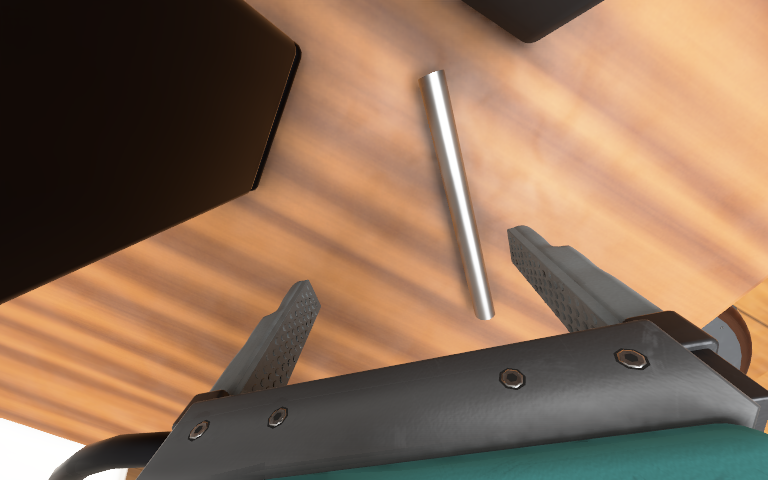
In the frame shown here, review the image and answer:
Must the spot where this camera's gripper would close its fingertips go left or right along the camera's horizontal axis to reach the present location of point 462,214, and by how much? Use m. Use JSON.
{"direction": "right", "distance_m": 0.041}

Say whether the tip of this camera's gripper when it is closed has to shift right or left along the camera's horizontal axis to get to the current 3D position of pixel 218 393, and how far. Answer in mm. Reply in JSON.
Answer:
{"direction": "left", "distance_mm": 65}

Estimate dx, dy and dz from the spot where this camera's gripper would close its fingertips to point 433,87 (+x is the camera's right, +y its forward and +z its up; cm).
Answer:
(1.6, 0.5, 10.5)

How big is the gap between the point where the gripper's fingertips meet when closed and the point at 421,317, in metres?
0.104

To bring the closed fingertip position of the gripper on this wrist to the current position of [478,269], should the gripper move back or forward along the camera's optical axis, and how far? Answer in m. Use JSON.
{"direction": "forward", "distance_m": 0.049}

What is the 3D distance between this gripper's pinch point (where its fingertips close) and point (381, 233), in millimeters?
64

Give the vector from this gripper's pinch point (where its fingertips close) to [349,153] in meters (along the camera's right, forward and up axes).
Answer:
(-0.036, 0.037, 0.077)

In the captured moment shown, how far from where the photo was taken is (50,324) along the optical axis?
0.265 metres

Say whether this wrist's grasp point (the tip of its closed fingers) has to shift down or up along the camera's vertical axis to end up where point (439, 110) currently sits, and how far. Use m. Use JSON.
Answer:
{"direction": "up", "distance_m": 0.094}

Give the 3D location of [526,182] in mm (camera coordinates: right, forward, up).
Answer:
(100, 190, 40)

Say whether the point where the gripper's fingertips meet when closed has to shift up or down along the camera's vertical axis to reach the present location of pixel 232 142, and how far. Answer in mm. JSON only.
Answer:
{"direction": "up", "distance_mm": 66}

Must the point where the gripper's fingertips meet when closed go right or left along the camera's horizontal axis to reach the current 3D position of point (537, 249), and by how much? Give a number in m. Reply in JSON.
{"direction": "right", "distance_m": 0.052}

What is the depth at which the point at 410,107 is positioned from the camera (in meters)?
0.175

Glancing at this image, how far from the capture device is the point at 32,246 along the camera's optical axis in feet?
0.230

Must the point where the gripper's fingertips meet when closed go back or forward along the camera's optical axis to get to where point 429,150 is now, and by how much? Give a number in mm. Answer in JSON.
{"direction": "forward", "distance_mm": 33}

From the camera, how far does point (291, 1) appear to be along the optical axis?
0.157m

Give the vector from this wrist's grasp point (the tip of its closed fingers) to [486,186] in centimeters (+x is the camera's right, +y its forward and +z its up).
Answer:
(6.0, 4.1, 5.5)

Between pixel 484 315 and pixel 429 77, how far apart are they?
0.173m
